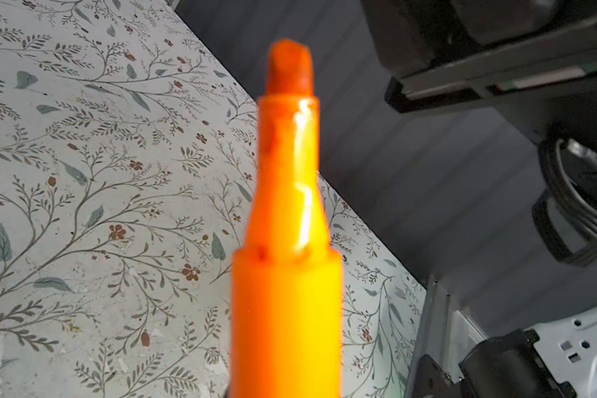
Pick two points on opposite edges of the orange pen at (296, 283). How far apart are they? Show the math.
Physical size ≈ 1.5 cm
Edges: (232, 283), (342, 284)
Apparent size = √((342 - 232)² + (284 - 283)²) = 110 px
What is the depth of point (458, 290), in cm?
70.7
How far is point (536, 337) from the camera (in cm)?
38.4
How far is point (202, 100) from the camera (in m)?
0.62
